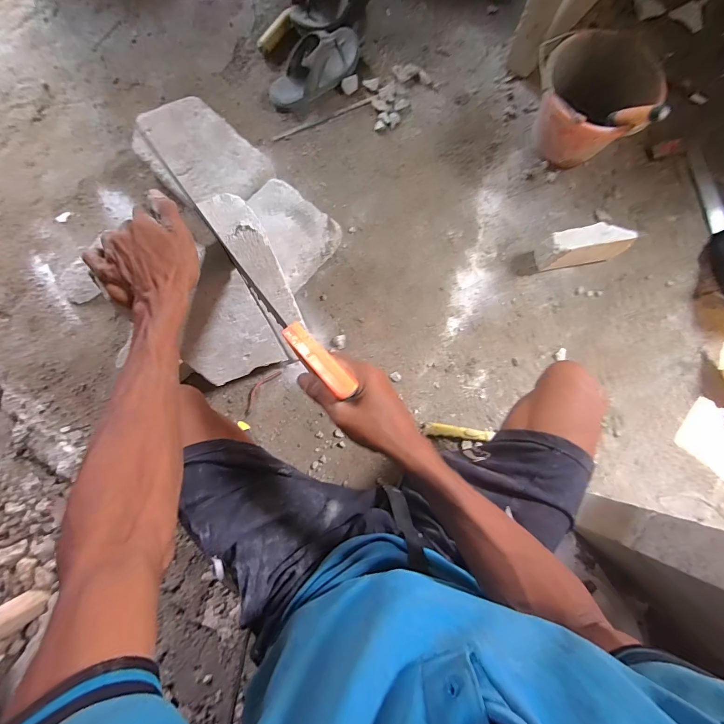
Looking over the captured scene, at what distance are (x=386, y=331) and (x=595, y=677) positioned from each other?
0.667m

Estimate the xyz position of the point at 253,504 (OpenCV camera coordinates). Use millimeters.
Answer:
(-147, 193, 485)

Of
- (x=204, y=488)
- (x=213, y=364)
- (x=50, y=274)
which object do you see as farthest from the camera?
(x=50, y=274)

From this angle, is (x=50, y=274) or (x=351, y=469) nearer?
(x=351, y=469)

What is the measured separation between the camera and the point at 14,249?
87.2 centimetres

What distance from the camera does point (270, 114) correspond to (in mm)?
930

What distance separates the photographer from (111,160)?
2.990 feet

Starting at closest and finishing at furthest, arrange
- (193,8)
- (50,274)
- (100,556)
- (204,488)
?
1. (100,556)
2. (204,488)
3. (50,274)
4. (193,8)

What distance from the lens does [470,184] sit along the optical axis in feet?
2.983

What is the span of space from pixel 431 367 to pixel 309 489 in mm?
393

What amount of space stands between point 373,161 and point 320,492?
79.5 cm

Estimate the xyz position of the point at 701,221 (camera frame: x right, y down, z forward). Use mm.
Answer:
(844, -350, 893)

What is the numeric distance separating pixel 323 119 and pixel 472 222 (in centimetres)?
47.4

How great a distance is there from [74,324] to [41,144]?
50.9 cm

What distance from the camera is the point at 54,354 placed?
813 millimetres

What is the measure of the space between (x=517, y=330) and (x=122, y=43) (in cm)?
131.4

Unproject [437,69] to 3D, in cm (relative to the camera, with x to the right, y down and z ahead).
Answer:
(20.2, -78.3, 96.2)

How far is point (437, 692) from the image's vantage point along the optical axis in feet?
0.609

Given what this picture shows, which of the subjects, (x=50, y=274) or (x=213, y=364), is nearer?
(x=213, y=364)

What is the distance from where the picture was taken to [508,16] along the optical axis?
1004mm

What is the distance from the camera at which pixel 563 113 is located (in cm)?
75.2

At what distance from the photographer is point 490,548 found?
34.3cm

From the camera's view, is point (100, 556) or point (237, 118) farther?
point (237, 118)
